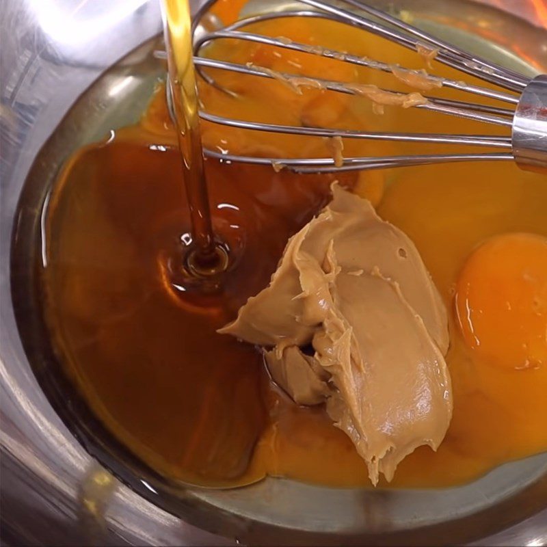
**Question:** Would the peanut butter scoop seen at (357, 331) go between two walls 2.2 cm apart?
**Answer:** No

